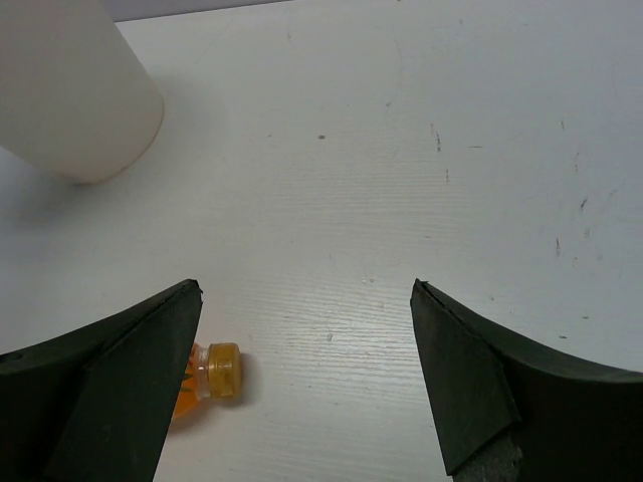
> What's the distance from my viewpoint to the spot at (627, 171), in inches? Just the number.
12.2
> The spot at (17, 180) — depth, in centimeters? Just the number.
45.9
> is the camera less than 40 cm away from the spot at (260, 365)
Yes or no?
Yes
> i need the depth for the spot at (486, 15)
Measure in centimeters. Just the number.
41.1
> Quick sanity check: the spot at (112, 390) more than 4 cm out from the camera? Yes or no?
Yes
